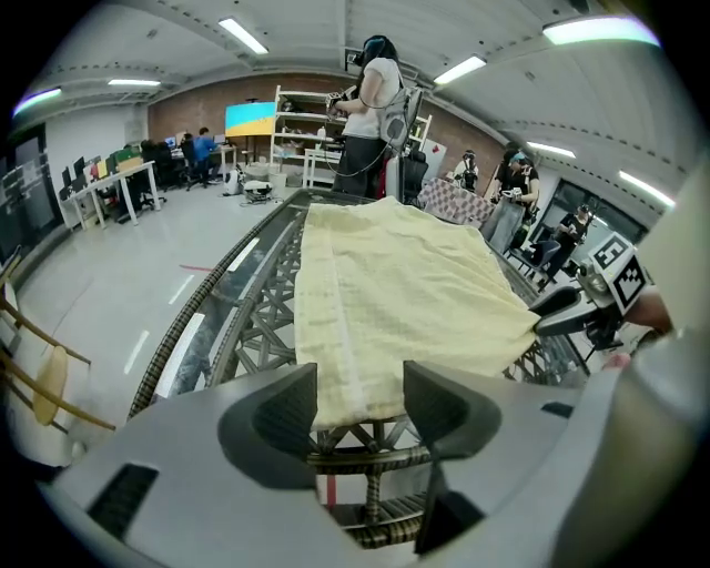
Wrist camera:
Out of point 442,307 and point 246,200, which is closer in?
point 442,307
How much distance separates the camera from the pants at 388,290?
181 mm
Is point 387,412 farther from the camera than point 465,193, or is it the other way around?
point 465,193
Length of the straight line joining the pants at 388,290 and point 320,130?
3722 mm
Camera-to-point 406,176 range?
2698 mm
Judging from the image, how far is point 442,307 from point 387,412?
126 mm
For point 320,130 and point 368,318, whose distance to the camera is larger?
point 320,130
